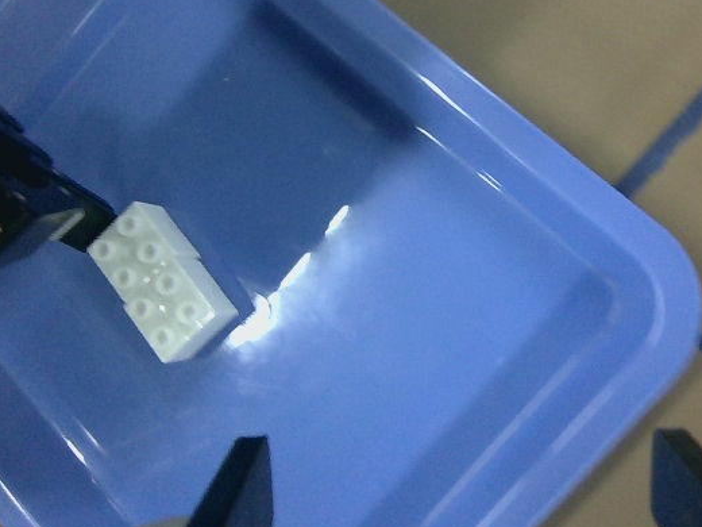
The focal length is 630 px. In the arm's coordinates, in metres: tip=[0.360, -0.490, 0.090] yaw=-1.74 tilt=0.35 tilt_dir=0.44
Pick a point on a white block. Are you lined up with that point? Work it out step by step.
White block: pixel (145, 256)
Spot straight below the gripper: (490, 405)
Gap right in the image ≈ -0.140 m
Gap up in the image ≈ 0.064 m
Image right, in the arm's axes = (cos(yaw), sin(yaw)) = (cos(-1.74), sin(-1.74)) = (-0.168, -0.986)
Image up, in the arm's axes = (-sin(yaw), cos(yaw)) = (0.986, -0.168)
Move = gap right × image right + gap up × image up = -0.140 × (-0.168, -0.986) + 0.064 × (0.986, -0.168) = (0.087, 0.127) m
Target = tip + move = (0.360, -0.490) + (0.087, 0.127) = (0.447, -0.363) m
Length of the move = √(0.087² + 0.127²) = 0.154 m
Lined up (within 0.02 m)? 0.154 ≥ 0.02, so no
